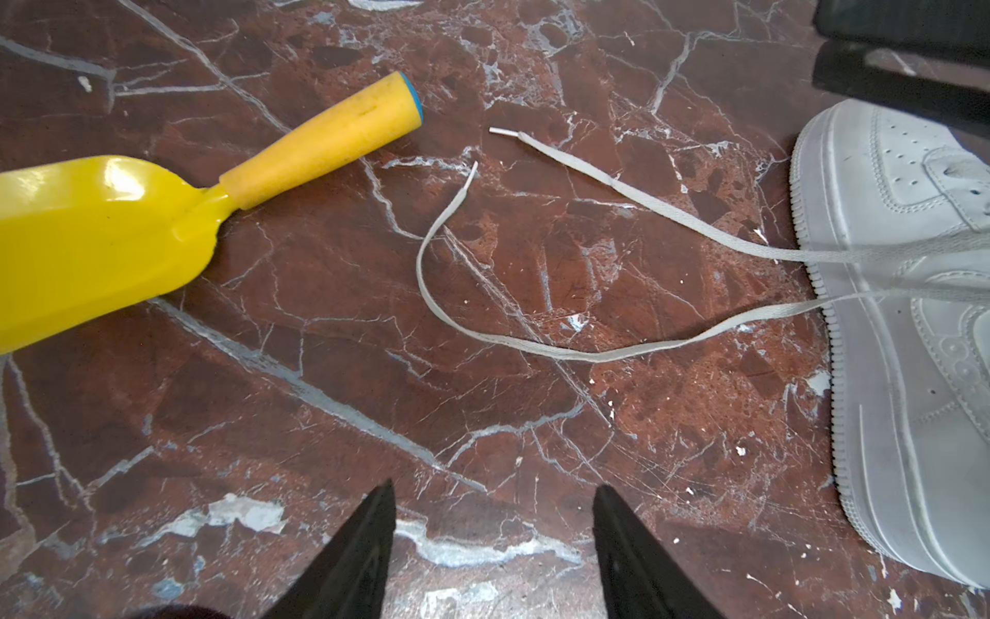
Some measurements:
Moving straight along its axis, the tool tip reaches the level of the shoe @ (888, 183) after 5.9 inches.
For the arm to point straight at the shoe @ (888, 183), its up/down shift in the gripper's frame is 2.2 inches up.
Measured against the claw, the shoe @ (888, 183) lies right.
